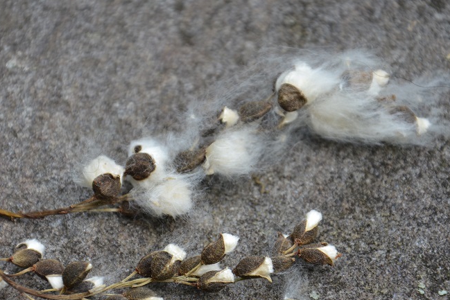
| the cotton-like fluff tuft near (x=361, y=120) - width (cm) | 1.2 |
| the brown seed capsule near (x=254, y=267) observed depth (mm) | 182 |
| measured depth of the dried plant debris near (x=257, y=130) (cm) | 20.7 |
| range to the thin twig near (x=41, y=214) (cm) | 19.3 |
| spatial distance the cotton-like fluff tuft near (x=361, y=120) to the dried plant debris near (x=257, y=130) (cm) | 2.5 |
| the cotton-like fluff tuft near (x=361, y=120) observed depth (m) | 0.204 |
